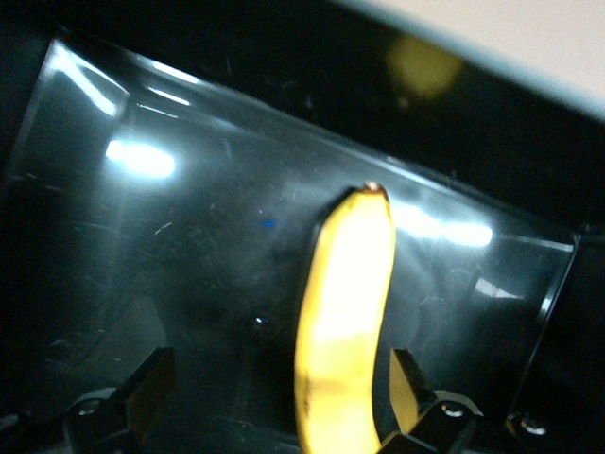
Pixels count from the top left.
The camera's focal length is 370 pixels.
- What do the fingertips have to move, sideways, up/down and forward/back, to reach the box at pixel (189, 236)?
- Left by 5.0 centimetres; up by 5.7 centimetres; forward by 3.2 centimetres.
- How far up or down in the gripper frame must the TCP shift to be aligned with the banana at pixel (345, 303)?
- Up by 3.1 centimetres.
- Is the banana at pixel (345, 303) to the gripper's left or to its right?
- Right.
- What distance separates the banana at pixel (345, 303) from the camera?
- Approx. 15.9 centimetres.
